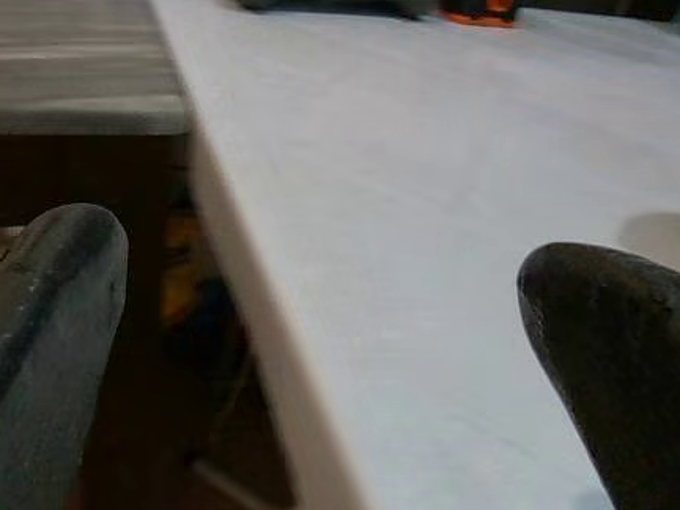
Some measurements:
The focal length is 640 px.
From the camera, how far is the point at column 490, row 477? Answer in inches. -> 7.1 inches
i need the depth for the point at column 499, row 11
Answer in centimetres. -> 64.5 centimetres
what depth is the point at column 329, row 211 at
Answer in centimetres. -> 28.1 centimetres
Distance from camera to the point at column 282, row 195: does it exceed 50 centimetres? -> nope
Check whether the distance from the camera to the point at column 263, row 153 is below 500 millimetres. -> yep
